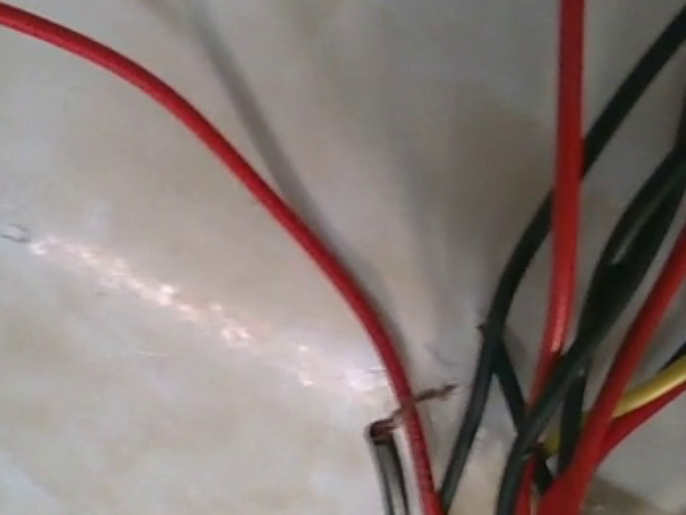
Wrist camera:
**As seen in the photo, which lies farther from the camera: the point at (466,91) or the point at (146,315)? Answer in a sentence.**
It's the point at (146,315).

**Check if the point at (287,514) is closer to camera than the point at (629,376). (Y/N)**
N

**Out of the point at (4,427) and the point at (67,87), which is closer in? Tell me briefly.**
The point at (67,87), it seems.

**Between the point at (146,315) and the point at (445,392), how far is it? Tell me briefly.**
~57 millimetres

**In the actual world, the point at (67,87) is how far from the point at (629,376)? Tell me briefly.**
Estimated: 106 millimetres.

**Tell me how far it is between the point at (466,91) and the point at (4,427). Answer in a sentence.**
The distance is about 114 millimetres.

**From the camera, how far is the point at (445,392)? Tell me briefly.**
140 millimetres from the camera.

